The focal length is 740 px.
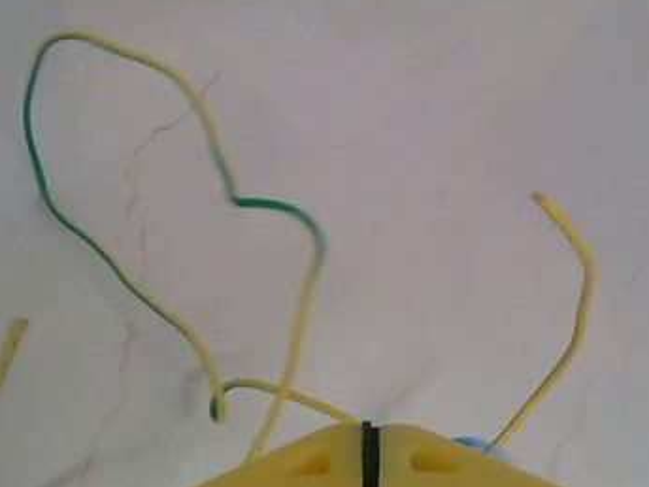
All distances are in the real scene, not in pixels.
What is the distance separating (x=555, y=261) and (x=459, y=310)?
5.7cm

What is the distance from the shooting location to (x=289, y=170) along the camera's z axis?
1.069ft

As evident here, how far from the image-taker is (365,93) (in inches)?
14.05

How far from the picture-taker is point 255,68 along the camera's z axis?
0.35 meters

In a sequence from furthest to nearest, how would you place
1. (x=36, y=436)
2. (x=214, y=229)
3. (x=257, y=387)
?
(x=214, y=229) > (x=257, y=387) > (x=36, y=436)

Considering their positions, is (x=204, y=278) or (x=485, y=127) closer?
(x=204, y=278)

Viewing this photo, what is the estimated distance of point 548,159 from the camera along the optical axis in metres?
0.36

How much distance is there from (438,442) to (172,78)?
28.3cm

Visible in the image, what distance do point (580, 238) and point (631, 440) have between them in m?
0.09

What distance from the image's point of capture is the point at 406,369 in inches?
11.45

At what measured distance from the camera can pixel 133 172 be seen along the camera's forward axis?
31.0 centimetres

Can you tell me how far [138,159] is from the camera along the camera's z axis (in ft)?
1.03

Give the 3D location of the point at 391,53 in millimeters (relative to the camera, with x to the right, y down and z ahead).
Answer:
(35, -97, 374)

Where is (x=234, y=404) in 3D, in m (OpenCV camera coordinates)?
(-0.032, 0.057, 0.271)

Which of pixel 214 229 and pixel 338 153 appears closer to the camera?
pixel 214 229

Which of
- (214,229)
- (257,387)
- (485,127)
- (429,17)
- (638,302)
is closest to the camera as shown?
(257,387)

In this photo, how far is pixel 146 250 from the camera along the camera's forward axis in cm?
29.4

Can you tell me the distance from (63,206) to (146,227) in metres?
0.03

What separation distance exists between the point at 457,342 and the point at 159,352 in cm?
11.6

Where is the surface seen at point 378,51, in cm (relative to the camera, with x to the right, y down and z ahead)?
(2.8, -9.8, 37.2)

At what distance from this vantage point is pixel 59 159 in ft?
1.00

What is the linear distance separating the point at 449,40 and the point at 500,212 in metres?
0.11
